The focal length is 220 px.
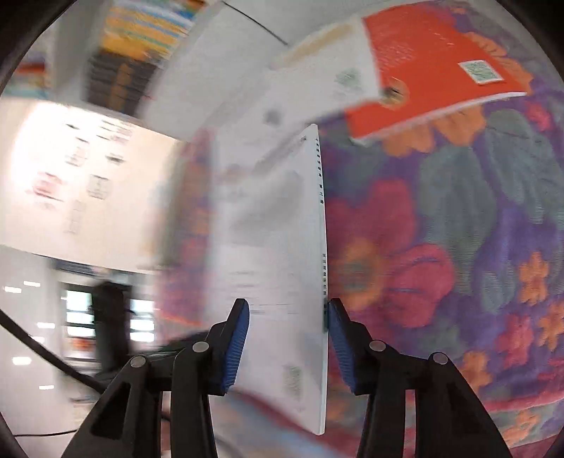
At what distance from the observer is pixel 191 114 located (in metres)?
0.506

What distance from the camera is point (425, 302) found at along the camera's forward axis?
0.112m

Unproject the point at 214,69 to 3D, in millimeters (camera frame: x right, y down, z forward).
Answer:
(-159, -409, 364)

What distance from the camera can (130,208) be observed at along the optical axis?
1.343 metres

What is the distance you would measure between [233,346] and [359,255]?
107 millimetres

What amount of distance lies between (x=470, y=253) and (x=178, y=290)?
0.413 meters

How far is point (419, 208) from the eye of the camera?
0.124 m

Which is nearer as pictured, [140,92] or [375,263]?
[375,263]

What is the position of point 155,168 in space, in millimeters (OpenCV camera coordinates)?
(-1026, -621, 1465)

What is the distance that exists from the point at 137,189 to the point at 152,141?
0.436 metres

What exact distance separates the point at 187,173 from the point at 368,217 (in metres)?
0.442

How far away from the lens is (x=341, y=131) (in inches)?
6.93

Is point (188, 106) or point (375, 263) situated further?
point (188, 106)

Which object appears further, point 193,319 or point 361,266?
point 193,319

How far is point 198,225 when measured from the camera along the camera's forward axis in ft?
1.133

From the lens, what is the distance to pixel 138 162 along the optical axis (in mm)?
1367

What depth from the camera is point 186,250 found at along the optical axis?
362 millimetres
